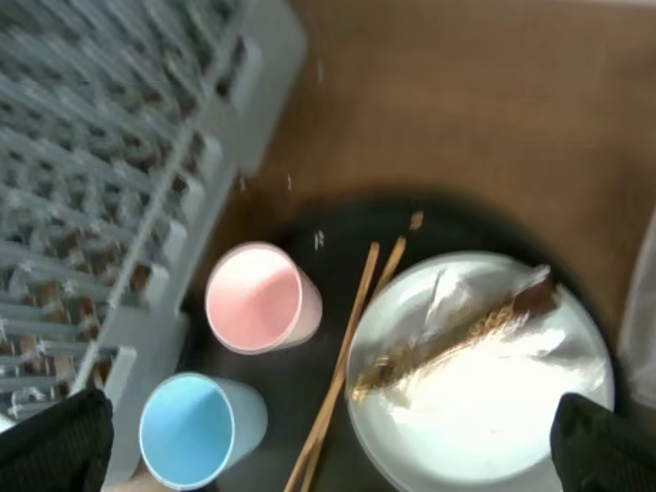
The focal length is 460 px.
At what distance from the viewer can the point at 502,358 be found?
1.151 feet

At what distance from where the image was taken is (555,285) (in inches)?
12.82

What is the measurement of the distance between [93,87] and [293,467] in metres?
0.472

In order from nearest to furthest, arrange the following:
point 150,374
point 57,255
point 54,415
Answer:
point 54,415, point 150,374, point 57,255

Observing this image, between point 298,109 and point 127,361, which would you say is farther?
point 298,109

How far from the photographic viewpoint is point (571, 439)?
0.087 metres

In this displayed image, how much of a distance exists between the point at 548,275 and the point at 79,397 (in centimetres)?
31.0

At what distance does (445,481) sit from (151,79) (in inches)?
18.99

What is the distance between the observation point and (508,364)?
1.142ft

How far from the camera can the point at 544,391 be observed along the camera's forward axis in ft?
1.104

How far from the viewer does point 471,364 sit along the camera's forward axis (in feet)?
1.170

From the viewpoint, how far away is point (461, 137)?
41.1 centimetres

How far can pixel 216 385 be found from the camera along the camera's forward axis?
1.073 ft

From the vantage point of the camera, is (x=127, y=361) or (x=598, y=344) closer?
(x=598, y=344)

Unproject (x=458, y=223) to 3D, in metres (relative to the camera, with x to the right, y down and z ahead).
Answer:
(0.109, -0.019, 0.385)

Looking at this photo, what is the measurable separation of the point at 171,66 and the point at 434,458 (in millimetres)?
462

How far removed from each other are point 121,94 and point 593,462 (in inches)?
22.49

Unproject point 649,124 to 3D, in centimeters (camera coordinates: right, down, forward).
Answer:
(25.8, -9.7, 36.6)

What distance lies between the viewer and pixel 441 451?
34.8 centimetres

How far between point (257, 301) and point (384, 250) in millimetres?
117

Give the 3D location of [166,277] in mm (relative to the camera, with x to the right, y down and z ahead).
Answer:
(-137, 27, 392)

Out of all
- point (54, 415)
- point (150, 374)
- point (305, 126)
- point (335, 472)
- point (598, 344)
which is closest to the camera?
point (54, 415)
